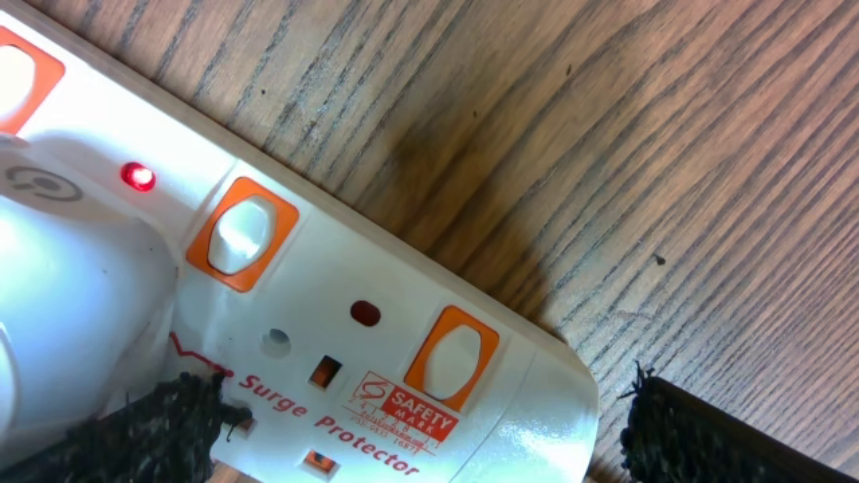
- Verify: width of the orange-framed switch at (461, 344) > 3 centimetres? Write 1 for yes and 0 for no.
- 0
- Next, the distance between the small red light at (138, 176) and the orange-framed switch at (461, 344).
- ~7.9 centimetres
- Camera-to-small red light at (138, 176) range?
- ~9.0 centimetres
